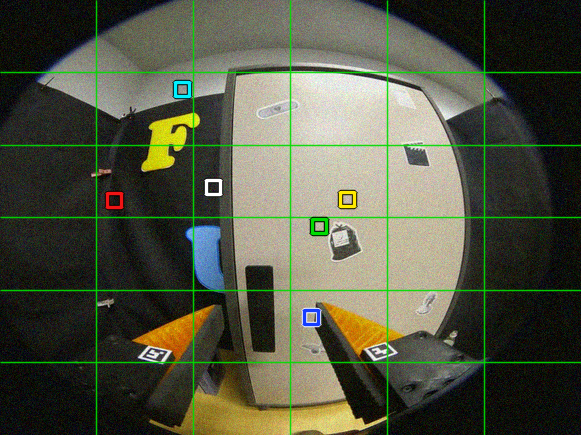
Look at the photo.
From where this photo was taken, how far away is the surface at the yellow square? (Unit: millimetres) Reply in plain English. Looks like 232 millimetres.
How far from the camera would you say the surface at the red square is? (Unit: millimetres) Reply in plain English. It's about 587 millimetres away.
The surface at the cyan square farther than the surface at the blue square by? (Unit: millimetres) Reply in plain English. Just about 466 millimetres.
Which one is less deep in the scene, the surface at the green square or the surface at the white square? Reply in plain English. Should be the surface at the green square.
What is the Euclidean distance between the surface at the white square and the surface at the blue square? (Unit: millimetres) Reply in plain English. Estimated: 594 millimetres.
